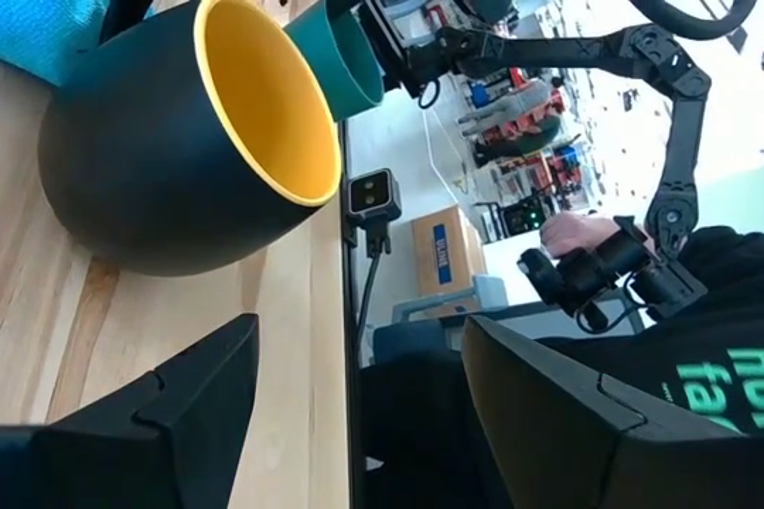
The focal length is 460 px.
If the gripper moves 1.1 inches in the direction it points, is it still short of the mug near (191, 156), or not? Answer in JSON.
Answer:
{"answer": true}
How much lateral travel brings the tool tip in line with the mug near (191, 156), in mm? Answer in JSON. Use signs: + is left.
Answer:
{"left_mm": 56}
